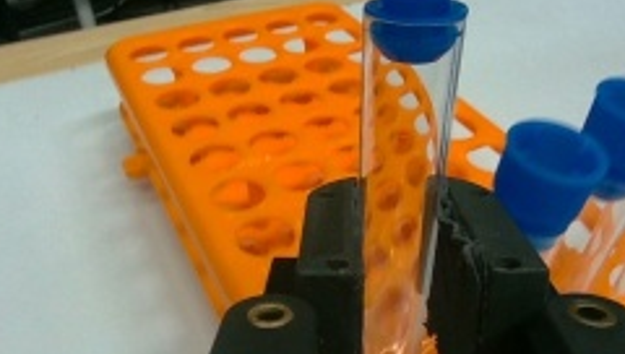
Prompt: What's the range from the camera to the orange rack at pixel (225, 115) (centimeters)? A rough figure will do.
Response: ~23 centimeters

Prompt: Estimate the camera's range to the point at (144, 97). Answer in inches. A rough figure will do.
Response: ~9 inches

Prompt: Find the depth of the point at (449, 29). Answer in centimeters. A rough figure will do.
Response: ~7 centimeters

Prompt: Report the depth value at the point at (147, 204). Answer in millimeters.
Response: ~260 millimeters

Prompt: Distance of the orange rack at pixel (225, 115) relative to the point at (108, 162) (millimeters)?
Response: ~87 millimeters

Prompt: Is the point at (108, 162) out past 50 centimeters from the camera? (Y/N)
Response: N

